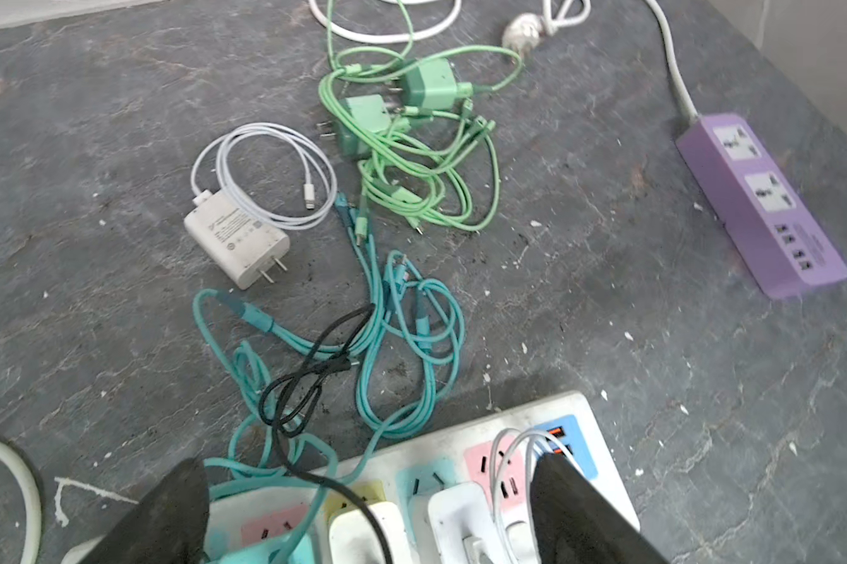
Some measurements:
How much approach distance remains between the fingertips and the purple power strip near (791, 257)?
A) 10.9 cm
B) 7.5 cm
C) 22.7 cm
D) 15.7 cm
C
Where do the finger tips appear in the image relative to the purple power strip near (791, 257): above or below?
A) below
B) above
A
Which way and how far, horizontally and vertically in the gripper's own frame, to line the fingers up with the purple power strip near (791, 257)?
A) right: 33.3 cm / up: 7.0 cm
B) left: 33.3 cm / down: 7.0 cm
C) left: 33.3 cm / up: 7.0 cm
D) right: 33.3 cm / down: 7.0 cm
D
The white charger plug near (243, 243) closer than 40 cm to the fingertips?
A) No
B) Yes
B
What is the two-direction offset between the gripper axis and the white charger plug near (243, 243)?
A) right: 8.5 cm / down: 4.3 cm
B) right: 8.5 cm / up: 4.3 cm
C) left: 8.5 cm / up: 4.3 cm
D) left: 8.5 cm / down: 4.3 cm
D
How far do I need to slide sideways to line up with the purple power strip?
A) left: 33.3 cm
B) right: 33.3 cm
B
